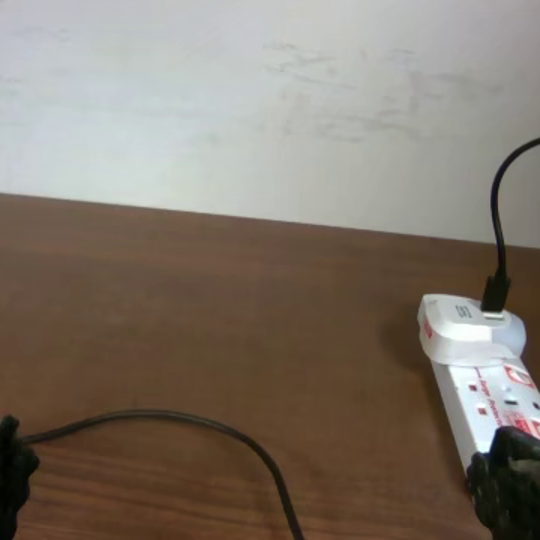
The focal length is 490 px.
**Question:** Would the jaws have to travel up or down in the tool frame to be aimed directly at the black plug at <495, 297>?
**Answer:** In the tool frame, pointing straight at the black plug at <495, 297> requires the gripper to move down.

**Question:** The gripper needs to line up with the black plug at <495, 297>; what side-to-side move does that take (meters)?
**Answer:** For the black plug at <495, 297>: 0.176 m to the right.

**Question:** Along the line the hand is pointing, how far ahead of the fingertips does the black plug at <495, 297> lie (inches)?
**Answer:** About 9.9 in along the axis.

